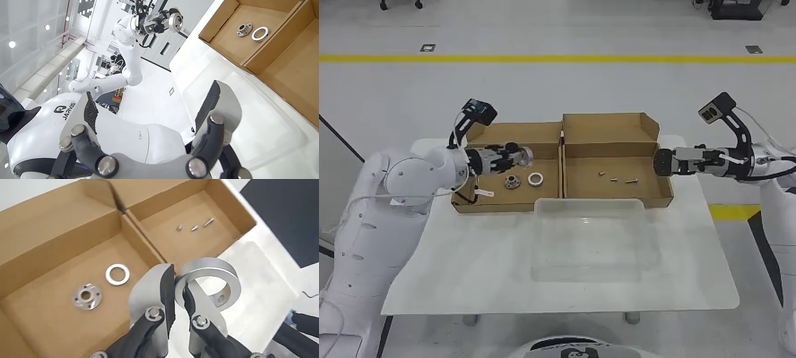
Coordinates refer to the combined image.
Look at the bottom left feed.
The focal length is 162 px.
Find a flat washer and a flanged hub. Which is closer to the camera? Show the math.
Flat washer: at (118, 274), depth ≈ 37.5 cm
Flanged hub: at (86, 299), depth ≈ 33.5 cm
Depths: 33.5 < 37.5
Closer to the camera: flanged hub
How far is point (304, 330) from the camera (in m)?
1.22
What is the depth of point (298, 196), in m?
0.94
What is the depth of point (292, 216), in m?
1.03
